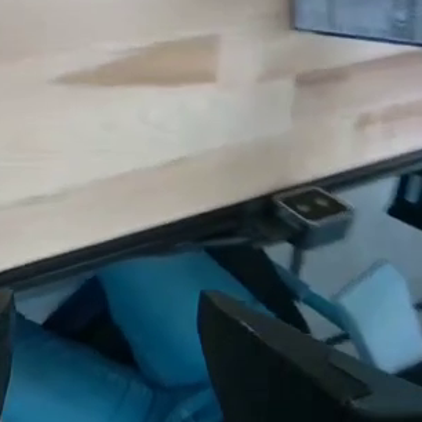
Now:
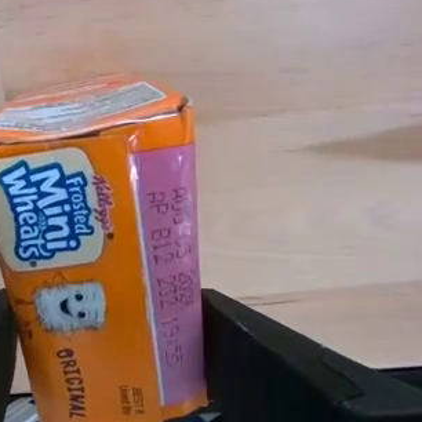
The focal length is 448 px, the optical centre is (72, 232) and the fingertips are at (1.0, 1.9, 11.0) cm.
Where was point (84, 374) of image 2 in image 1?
out of view
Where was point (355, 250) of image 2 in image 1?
[98, 151]
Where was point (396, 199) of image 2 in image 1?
[118, 112]
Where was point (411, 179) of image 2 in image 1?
[124, 98]
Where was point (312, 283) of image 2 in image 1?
[75, 179]
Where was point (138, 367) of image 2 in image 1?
out of view
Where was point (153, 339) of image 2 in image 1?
out of view
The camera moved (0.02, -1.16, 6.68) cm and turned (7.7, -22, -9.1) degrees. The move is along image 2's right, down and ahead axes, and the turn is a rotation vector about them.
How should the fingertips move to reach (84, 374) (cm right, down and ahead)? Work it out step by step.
Match in image 1: out of view, so can't triangulate
Depth ≈ 9.3 cm
Right of the camera = (x - centre x) * depth / focal length = (84 - 72) * 9.3 / 448 = 0.2 cm
Down from the camera = (y - centre y) * depth / focal length = (374 - 232) * 9.3 / 448 = 2.9 cm
Offset = (right, down, depth) - fingertips = (0.2, 2.9, 9.3) - (1.0, 1.9, 11.0) = (-0.8, 1.0, -1.7) cm
Between the fingers? yes
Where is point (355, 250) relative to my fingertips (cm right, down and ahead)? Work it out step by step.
Match in image 1: (98, 151)
Lens distortion: small
Without the rotation = (98, 151) rotated by (-7.7, 22, 9.1) degrees = (291, 227)
Disparity in x = 291 - 355 = -64 px
Pixels from centre = 291 - 72 = 219 px
Depth = (focal length * move right - pixels from centre * move ahead) / disparity = (448 * 0.02 - 219 * 6.68) / (-64) = (8.96 - 1462.92) / (-64) = -1453.96 / (-64) = 22.7 cm
Right of the camera ≈ 14.5 cm
Down from the camera ≈ 0.9 cm
Offset = (right, down, depth) - fingertips = (14.5, 0.9, 22.7) - (1.0, 1.9, 11.0) = (13.5, -1.0, 11.7) cm
Between the fingers? no
